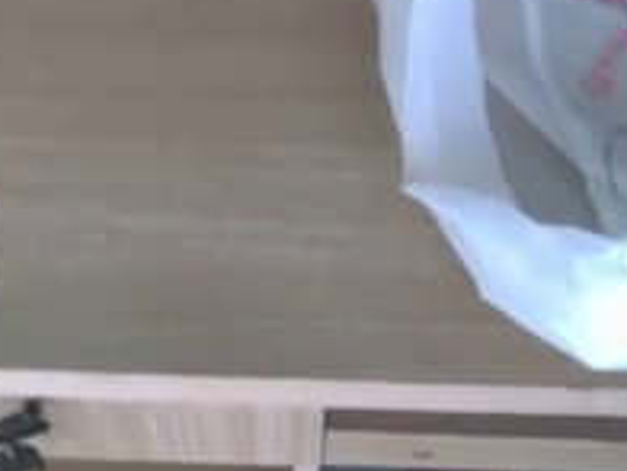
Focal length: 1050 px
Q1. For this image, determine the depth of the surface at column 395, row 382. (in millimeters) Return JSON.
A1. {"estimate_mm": 471}

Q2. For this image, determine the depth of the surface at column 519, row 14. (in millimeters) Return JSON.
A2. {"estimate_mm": 591}

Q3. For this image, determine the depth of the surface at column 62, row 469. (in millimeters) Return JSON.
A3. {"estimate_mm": 1061}

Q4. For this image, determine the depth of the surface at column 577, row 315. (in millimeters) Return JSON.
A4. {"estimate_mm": 403}

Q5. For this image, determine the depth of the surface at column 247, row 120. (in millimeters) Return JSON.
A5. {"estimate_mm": 554}

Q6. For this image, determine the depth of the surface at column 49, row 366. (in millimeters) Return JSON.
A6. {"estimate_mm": 470}

